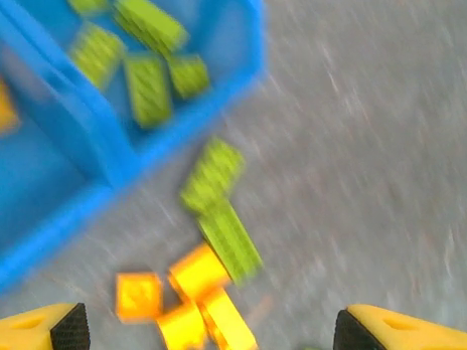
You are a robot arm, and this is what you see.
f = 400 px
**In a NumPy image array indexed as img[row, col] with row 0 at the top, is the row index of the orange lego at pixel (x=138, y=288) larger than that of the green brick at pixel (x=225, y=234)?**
Yes.

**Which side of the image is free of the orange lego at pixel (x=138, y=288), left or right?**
Right.

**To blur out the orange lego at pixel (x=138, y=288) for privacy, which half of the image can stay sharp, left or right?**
Right.

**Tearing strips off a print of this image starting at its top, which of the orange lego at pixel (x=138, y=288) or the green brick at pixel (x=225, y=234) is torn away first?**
The green brick.

